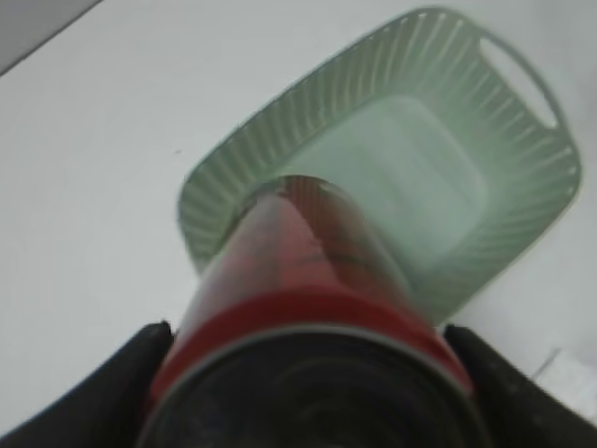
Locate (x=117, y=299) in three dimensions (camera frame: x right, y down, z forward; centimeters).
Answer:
(-12.5, 5.2, 38.1)

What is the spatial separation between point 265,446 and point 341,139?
0.338 meters

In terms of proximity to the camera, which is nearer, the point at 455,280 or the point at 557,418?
the point at 557,418

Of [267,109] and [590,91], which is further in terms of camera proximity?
[590,91]

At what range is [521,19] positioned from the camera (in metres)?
0.421

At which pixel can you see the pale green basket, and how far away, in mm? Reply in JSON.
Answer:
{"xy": [517, 125], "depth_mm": 370}

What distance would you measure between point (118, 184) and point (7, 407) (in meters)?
0.164

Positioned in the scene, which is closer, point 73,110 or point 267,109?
point 267,109

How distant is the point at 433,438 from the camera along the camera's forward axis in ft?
0.271

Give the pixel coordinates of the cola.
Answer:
(310, 254)

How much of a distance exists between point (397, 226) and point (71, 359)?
242mm

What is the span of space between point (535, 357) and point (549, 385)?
0.065 feet

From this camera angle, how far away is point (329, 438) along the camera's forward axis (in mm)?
82

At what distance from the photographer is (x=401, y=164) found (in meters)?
0.402

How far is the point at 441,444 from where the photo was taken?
0.083 meters

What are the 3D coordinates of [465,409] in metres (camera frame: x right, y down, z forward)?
(0.029, 0.032, 0.097)

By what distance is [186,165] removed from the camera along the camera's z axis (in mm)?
397

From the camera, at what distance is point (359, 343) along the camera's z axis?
0.266ft

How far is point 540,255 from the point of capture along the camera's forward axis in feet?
1.290
